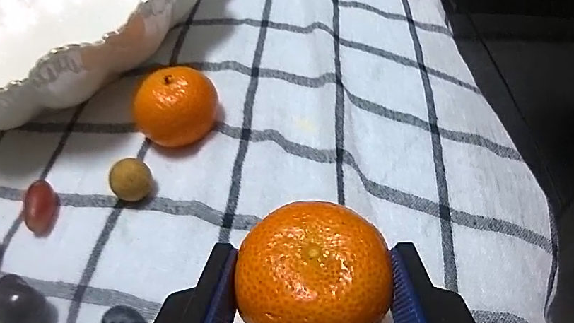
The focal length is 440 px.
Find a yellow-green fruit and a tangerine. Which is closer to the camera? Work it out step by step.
Yellow-green fruit: at (131, 180), depth ≈ 19.8 cm
Tangerine: at (312, 266), depth ≈ 10.1 cm
Comparison: 10.1 < 19.8
Closer: tangerine
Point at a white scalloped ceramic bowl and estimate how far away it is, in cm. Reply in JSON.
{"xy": [42, 20], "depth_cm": 32.6}
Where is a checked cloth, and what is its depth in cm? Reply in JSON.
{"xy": [320, 33], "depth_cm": 27.9}
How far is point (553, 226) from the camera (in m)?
0.186
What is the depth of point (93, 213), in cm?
20.2
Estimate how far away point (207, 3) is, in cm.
33.1
